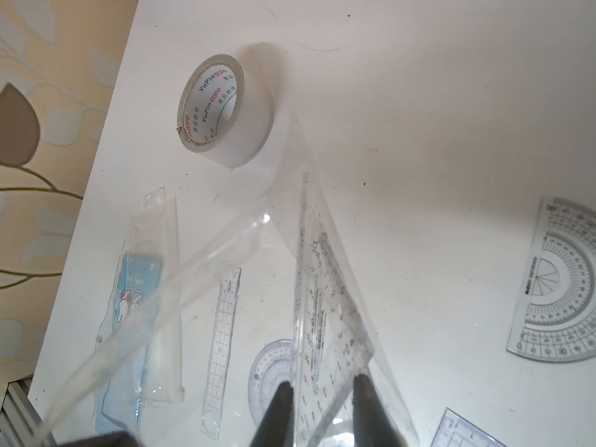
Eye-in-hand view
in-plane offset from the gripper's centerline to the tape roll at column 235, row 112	Left by 7.9 centimeters, up by 5.8 centimeters.
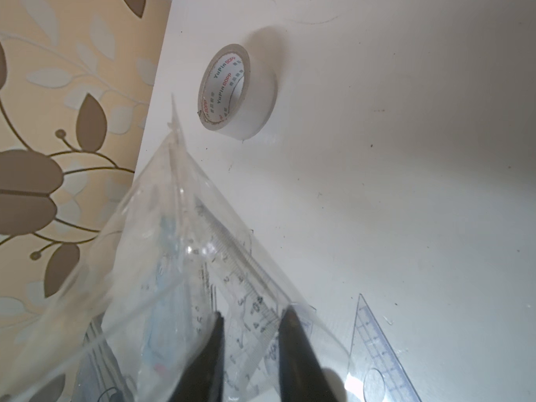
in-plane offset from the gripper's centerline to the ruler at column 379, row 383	Right by 9.8 centimeters, down by 12.9 centimeters.
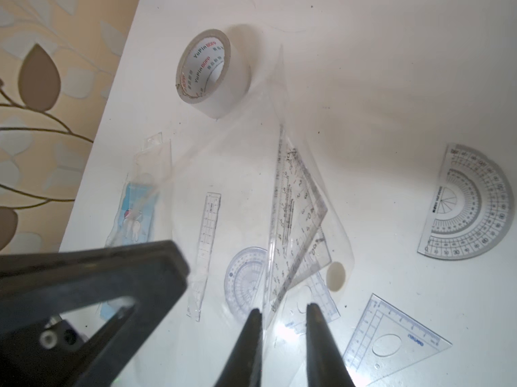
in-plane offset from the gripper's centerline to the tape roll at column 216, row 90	Left by 8.1 centimeters, up by 6.8 centimeters.
